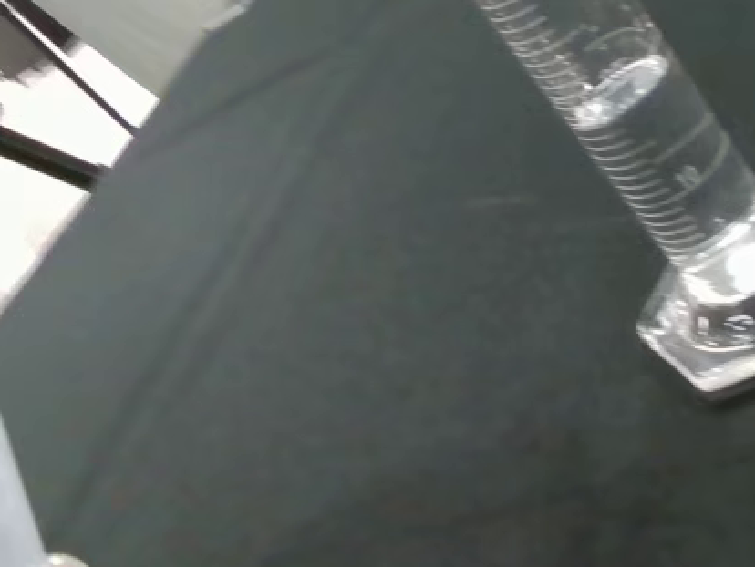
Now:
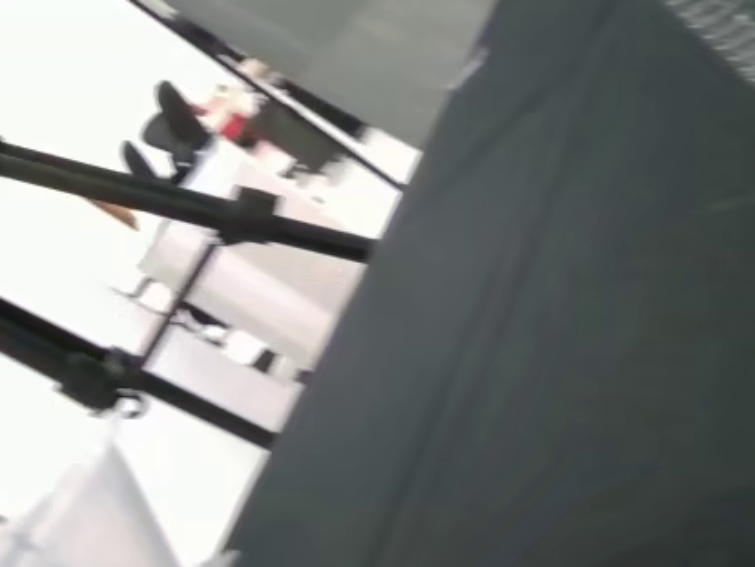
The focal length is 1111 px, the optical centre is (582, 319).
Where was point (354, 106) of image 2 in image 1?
[76, 19]
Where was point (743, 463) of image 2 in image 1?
[484, 429]
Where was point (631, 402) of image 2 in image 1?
[383, 365]
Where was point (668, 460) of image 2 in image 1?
[414, 420]
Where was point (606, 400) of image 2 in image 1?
[357, 360]
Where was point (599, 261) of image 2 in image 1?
[361, 232]
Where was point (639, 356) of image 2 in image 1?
[394, 325]
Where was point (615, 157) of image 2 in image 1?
[387, 137]
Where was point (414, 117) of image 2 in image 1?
[143, 45]
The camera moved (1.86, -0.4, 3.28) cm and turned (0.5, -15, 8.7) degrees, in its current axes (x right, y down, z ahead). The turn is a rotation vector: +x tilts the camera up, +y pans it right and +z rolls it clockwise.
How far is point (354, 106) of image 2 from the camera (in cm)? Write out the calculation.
In image 1: (76, 19)
Lens distortion: small
Without the rotation = (76, 19) rotated by (-0.5, 15, -8.7) degrees = (362, 106)
Parallax in x = 362 - 354 = 8 px, too small to triangulate
Depth ~ 228.2 cm
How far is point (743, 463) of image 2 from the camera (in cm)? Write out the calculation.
In image 1: (484, 429)
Lens distortion: small
Without the rotation = (484, 429) rotated by (-0.5, 15, -8.7) degrees = (795, 432)
Parallax in x = 795 - 743 = 52 px
Pixels from centre = 795 - 582 = 213 px
Depth = (focal length * move right - pixels from centre * move ahead) / parallax = (1111 * 1.86 - 213 * 3.28) / 52 = (2066.46 - 698.64) / 52 = 1367.82 / 52 = 26.3 cm
